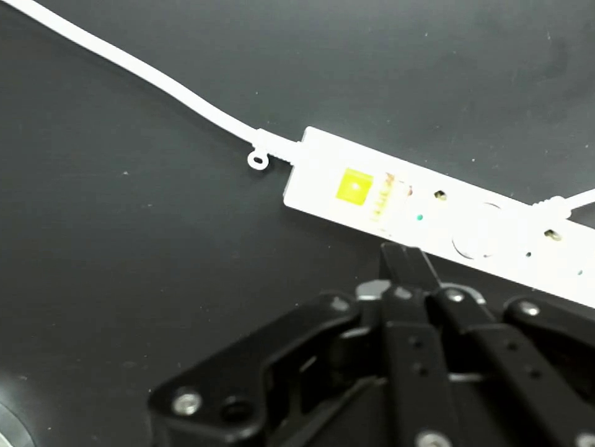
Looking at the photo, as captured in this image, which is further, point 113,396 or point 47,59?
point 113,396

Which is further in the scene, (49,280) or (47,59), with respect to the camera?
(49,280)

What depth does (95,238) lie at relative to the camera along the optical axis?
327mm

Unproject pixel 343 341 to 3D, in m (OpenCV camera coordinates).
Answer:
(0.012, 0.031, 0.118)

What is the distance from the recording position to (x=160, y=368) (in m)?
0.356

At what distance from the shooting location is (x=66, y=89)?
0.989 ft

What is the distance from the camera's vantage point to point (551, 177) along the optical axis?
320 mm

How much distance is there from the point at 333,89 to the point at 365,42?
0.118 feet

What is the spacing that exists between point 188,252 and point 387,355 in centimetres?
25.6

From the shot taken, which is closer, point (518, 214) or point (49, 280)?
point (518, 214)

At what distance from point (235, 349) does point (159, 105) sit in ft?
0.788

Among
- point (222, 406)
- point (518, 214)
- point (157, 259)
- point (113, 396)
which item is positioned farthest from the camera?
point (113, 396)

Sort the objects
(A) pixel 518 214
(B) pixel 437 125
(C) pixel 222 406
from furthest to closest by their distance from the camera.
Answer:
(B) pixel 437 125, (A) pixel 518 214, (C) pixel 222 406

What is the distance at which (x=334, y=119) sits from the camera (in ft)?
1.010

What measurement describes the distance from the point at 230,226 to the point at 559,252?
0.752 feet

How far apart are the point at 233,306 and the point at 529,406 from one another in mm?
282

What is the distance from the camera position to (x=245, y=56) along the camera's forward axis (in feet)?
0.974

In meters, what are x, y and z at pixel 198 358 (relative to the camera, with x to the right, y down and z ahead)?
(-0.076, 0.104, 0.354)

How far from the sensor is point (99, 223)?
12.78 inches

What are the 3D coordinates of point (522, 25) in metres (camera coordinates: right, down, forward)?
(0.148, -0.131, 0.293)

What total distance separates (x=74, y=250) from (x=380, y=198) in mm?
217

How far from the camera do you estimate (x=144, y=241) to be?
0.328 m

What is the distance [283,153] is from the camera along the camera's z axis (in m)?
0.291
